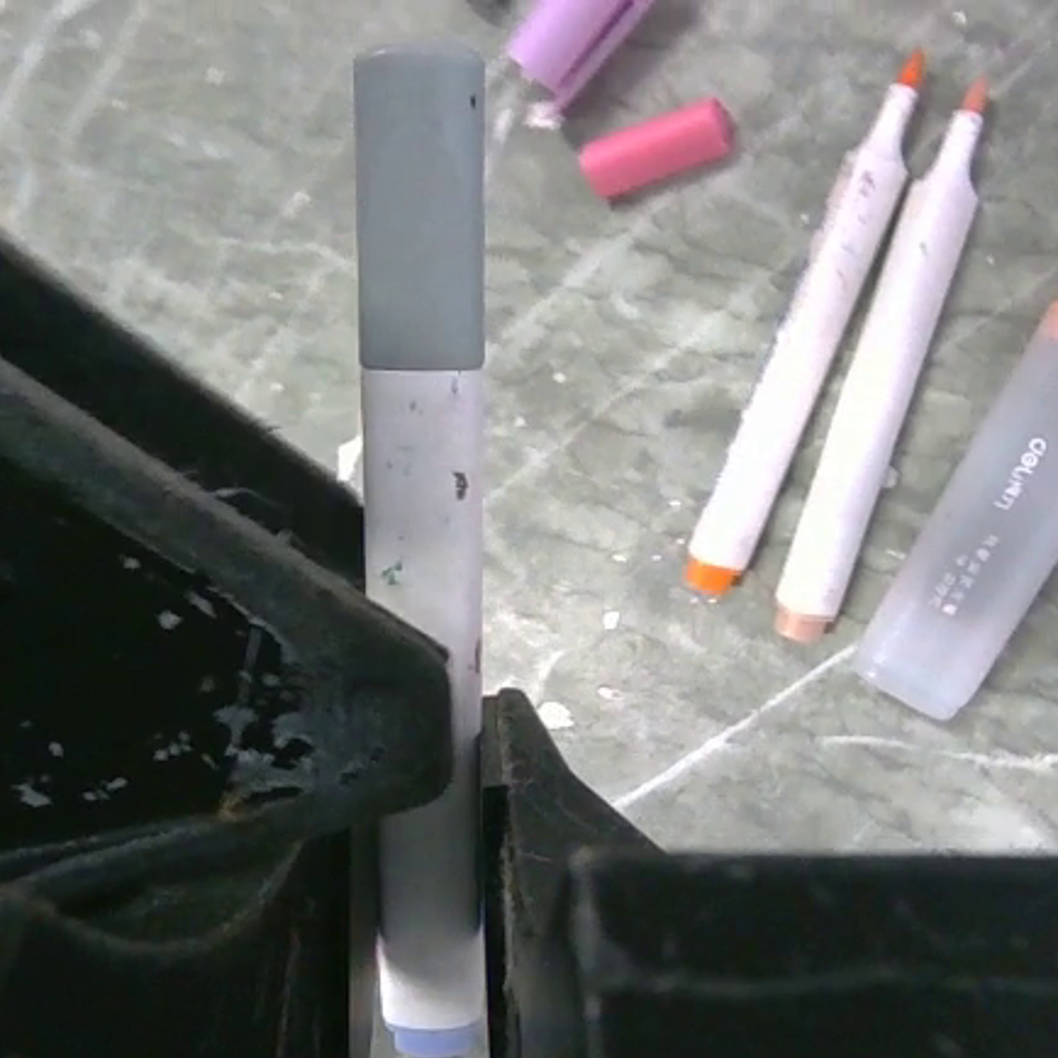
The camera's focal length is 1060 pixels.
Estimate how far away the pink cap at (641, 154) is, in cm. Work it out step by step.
True span ≈ 3.2 cm
Endpoints: (586, 175), (732, 121)
Span in pixels = √((732 - 586)² + (175 - 121)²) = 156 px
Distance = focal length · true span / span in pixels = 1060 · 3.2 / 156 = 21.7 cm
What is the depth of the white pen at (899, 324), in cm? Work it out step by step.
True span ≈ 11.1 cm
Endpoints: (792, 639), (982, 81)
Span in pixels = √((982 - 792)² + (639 - 81)²) = 589 px
Distance = focal length · true span / span in pixels = 1060 · 11.1 / 589 = 20.0 cm
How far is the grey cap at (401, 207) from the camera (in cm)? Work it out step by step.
True span ≈ 1.3 cm
Endpoints: (357, 207), (483, 207)
Span in pixels = 483 - 357 = 126 px
Distance = focal length · true span / span in pixels = 1060 · 1.3 / 126 = 10.9 cm
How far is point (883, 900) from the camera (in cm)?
3.4
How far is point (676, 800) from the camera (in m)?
0.25
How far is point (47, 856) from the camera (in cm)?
7.6
